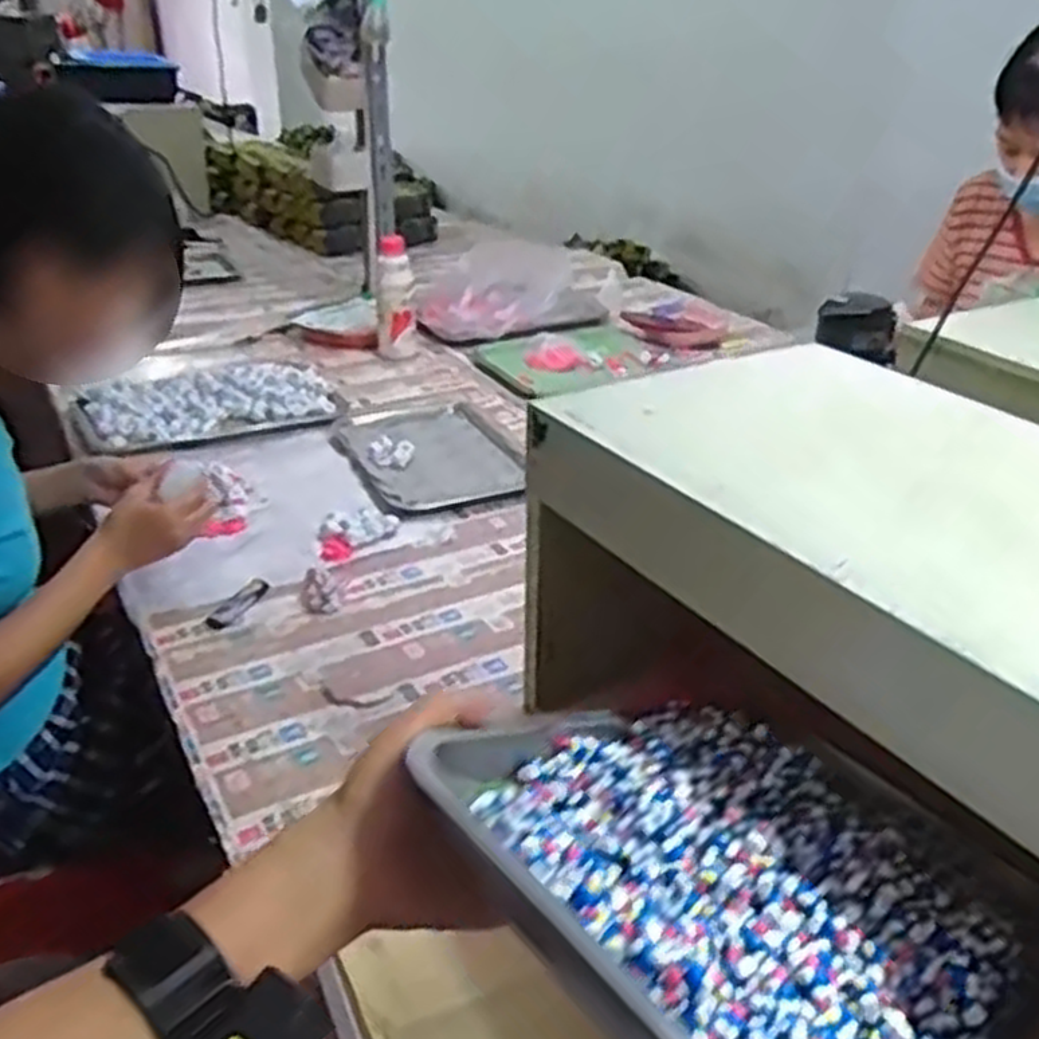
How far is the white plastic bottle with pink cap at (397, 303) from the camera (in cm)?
167.9
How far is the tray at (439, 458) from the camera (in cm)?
135.1
